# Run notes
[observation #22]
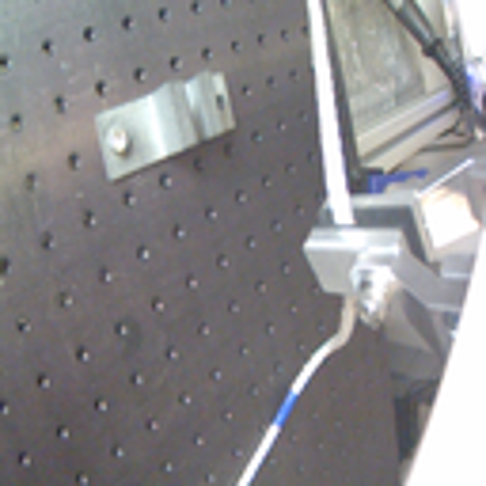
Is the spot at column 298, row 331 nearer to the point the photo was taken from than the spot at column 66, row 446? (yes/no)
No.

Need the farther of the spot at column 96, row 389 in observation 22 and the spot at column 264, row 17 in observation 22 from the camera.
The spot at column 264, row 17 in observation 22.

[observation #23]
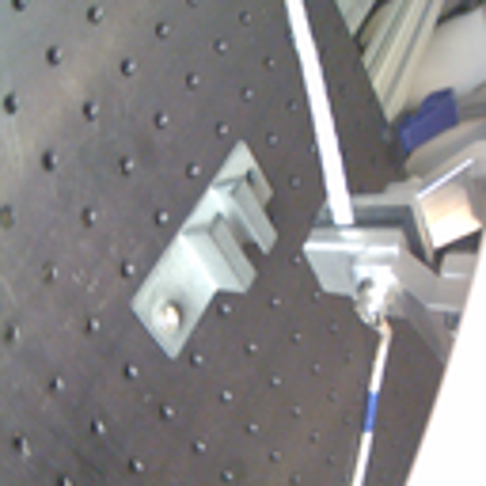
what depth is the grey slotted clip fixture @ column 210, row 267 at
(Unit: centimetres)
19.2 centimeters.

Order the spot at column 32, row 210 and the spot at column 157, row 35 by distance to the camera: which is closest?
The spot at column 32, row 210.

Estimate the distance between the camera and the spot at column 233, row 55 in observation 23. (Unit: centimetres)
21.2 centimeters.

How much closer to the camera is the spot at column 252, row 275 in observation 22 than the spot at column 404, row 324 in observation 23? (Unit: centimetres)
4.3 centimeters.

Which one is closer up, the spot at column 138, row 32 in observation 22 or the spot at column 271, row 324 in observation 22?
The spot at column 138, row 32 in observation 22.

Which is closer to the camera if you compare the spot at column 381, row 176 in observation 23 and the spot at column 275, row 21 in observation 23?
The spot at column 275, row 21 in observation 23.

